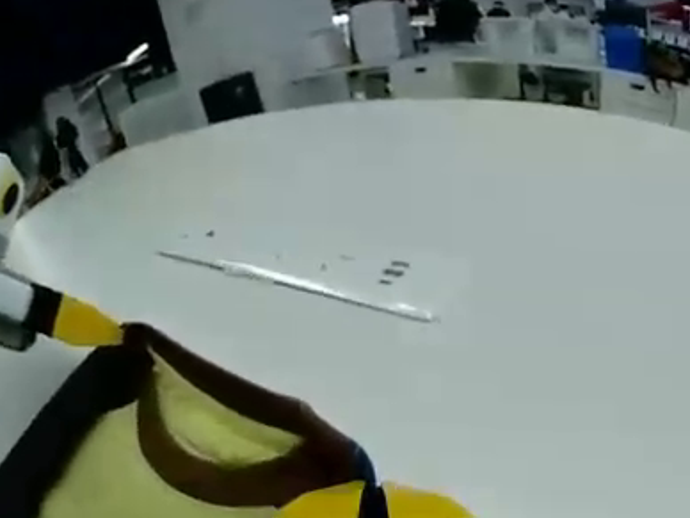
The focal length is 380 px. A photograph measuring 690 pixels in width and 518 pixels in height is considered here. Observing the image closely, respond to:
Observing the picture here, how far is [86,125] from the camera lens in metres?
4.926

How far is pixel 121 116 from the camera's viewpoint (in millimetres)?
1704

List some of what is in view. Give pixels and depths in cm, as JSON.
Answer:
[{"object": "broad white table", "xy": [665, 337], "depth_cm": 14.2}, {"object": "blue box", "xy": [626, 56], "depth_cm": 131.7}]

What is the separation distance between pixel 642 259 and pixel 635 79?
1.792 metres

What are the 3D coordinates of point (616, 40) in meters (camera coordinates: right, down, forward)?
(1.328, -1.216, 1.325)

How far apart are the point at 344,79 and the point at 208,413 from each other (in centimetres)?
337.3

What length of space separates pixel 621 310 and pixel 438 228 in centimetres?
14.3

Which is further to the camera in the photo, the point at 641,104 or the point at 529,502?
the point at 641,104

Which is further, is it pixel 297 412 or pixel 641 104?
pixel 641 104

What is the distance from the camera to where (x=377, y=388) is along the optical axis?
16.5cm

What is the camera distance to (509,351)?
0.540 feet

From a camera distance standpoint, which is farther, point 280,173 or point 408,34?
point 408,34

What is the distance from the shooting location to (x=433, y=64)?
1.862 m

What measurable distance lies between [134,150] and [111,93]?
518.6 cm

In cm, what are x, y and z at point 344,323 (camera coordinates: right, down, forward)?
(-0.1, 3.6, 20.9)

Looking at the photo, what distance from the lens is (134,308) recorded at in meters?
0.280

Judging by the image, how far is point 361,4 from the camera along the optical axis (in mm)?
1921

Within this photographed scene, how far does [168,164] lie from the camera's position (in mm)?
785
